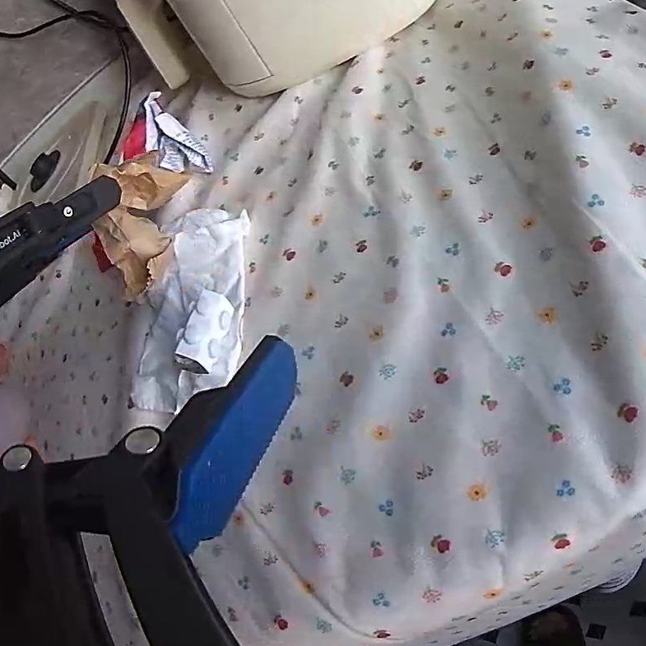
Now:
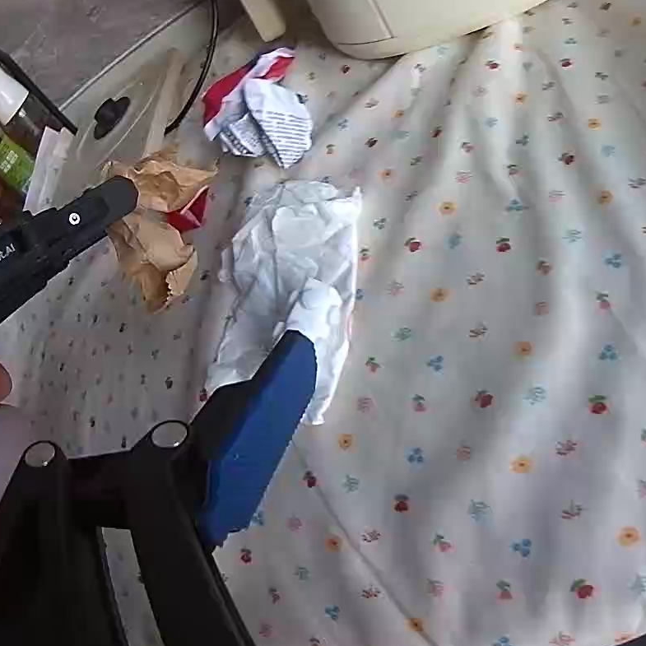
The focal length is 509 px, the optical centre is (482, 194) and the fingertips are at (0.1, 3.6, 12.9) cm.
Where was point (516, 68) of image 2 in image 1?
[377, 91]
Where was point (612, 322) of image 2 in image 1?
[452, 302]
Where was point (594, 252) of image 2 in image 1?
[436, 243]
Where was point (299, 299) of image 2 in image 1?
[195, 307]
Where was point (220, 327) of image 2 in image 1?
[141, 342]
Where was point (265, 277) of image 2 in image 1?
[172, 295]
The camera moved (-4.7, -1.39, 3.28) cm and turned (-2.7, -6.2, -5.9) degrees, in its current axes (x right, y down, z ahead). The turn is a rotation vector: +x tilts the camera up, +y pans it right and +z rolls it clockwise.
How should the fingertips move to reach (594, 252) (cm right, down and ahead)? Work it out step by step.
In image 1: (436, 243)
Lens distortion: small
Without the rotation = (436, 243) rotated by (2.7, 6.2, 5.9) degrees = (488, 217)
Shift in x = 488 - 594 = -106 px
Pixels from centre = 488 - 482 = 6 px
Depth = (focal length * move right - pixels from centre * move ahead) / shift = (509 * (-4.7) - 6 * 3.28) / (-106) = (-2392.3 - 19.68) / (-106) = -2411.98 / (-106) = 22.8 cm
Right of the camera = (x - centre x) * depth / focal length = (594 - 482) * 22.8 / 509 = 5.0 cm
Down from the camera = (y - centre y) * depth / focal length = (252 - 194) * 22.8 / 509 = 2.6 cm
From the fingertips = (right, down, depth) - fingertips = (5.0, 2.6, 22.8) - (0.1, 3.6, 12.9) = (4.9, -1.0, 9.9) cm
Between the fingers? no
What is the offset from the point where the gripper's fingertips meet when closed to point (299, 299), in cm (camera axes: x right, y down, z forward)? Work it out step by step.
In image 1: (195, 307)
Lens distortion: too large to triangulate
Estimated depth ~ 21.7 cm
Right of the camera ~ -8.3 cm
Down from the camera ~ 4.8 cm
From the fingertips = (right, down, depth) - fingertips = (-8.3, 4.8, 21.7) - (0.1, 3.6, 12.9) = (-8.4, 1.2, 8.8) cm
Between the fingers? no
